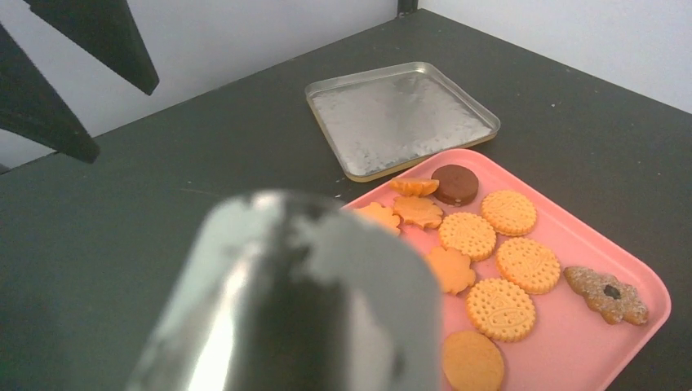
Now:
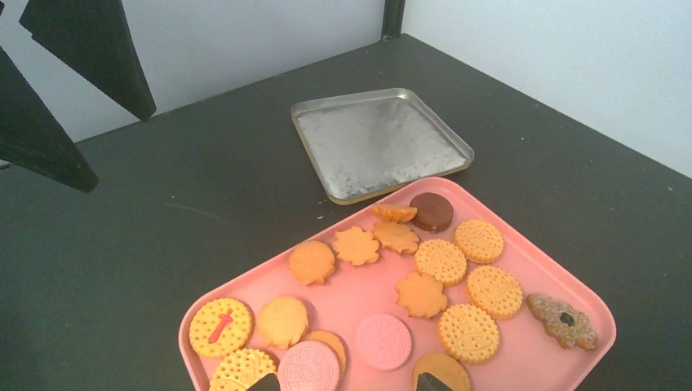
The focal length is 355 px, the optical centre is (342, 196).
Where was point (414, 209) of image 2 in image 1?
[436, 181]
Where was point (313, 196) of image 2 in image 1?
[330, 175]
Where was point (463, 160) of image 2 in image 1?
[488, 130]
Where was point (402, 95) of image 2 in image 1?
[421, 69]
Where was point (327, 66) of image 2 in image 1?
[341, 46]
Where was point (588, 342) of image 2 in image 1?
[638, 316]
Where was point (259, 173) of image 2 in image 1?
[274, 155]
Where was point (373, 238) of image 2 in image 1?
[393, 213]
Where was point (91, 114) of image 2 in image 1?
[110, 108]
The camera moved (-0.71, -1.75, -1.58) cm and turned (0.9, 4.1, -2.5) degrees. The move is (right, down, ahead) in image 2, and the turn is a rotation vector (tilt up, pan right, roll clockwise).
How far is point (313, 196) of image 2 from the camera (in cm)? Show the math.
Same point in image 1: (330, 175)
Lens distortion: small
Corrected for the turn = (330, 175) rotated by (-0.9, -4.1, 2.5) degrees = (305, 179)
Shift in y = 179 − 196 = -17 px
Pixels from centre = 179 − 196 = -17 px
Depth = (focal length × move down − pixels from centre × move ahead) / shift = (355 × (-1.75) − (-17) × (-1.58)) / (-17) = (-621.25 − 26.86) / (-17) = -648.11 / (-17) = 38.1 cm
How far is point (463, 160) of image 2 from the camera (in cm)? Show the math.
Same point in image 1: (488, 130)
Lens distortion: small
Corrected for the turn = (488, 130) rotated by (-0.9, -4.1, 2.5) degrees = (461, 143)
Shift in y = 143 − 160 = -17 px
Pixels from centre = 143 − 196 = -53 px
Depth = (focal length × move down − pixels from centre × move ahead) / shift = (355 × (-1.75) − (-53) × (-1.58)) / (-17) = (-621.25 − 83.74) / (-17) = -704.99 / (-17) = 41.5 cm
